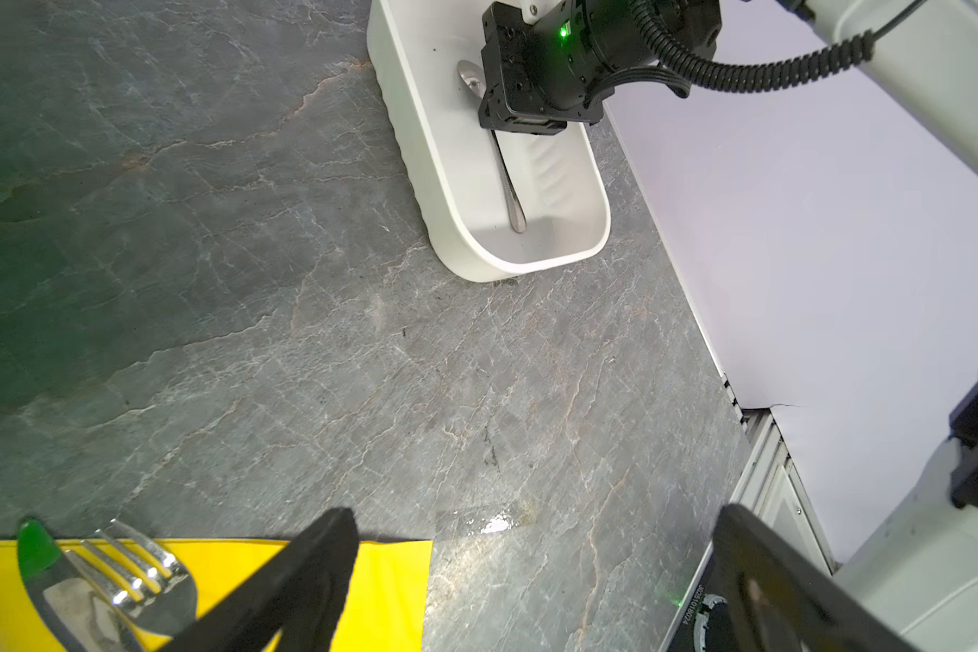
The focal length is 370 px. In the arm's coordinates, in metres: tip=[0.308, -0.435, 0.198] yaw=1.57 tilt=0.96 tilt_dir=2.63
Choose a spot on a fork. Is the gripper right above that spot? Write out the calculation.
Fork: pixel (161, 612)
Spot straight below the gripper: (361, 487)
Error right in the picture ≈ -0.082 m
Error up in the picture ≈ -0.047 m
Picture right, in the arm's axes = (cos(yaw), sin(yaw)) = (cos(1.57), sin(1.57)) = (0.001, 1.000)
Picture up, in the arm's axes = (-sin(yaw), cos(yaw)) = (-1.000, 0.001)
Move = error right * picture right + error up * picture up = -0.082 * (0.001, 1.000) + (-0.047) * (-1.000, 0.001) = (0.047, -0.082) m
Goal = tip + move = (0.308, -0.435) + (0.047, -0.082) = (0.355, -0.517) m
Length of the move = sqrt(0.047^2 + (-0.082)^2) = 0.095 m
Lined up (within 0.02 m)? 0.095 >= 0.02, so no
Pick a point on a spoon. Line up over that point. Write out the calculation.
Spoon: pixel (472, 75)
Spot straight below the gripper: (361, 487)
Error right in the picture ≈ 0.049 m
Error up in the picture ≈ 0.337 m
Picture right, in the arm's axes = (cos(yaw), sin(yaw)) = (cos(1.57), sin(1.57)) = (0.001, 1.000)
Picture up, in the arm's axes = (-sin(yaw), cos(yaw)) = (-1.000, 0.001)
Move = error right * picture right + error up * picture up = 0.049 * (0.001, 1.000) + 0.337 * (-1.000, 0.001) = (-0.337, 0.049) m
Goal = tip + move = (0.308, -0.435) + (-0.337, 0.049) = (-0.029, -0.386) m
Length of the move = sqrt((-0.337)^2 + 0.049^2) = 0.341 m
Lined up to begin with (within 0.02 m)? 0.341 >= 0.02, so no
